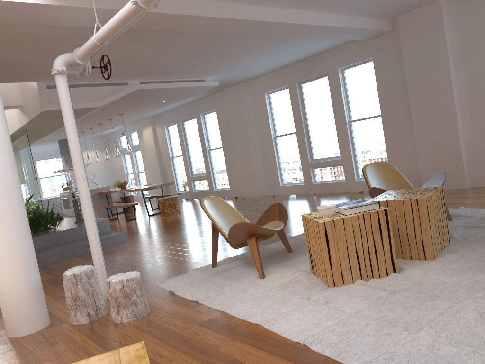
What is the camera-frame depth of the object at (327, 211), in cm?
330.0
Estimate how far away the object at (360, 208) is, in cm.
338.0
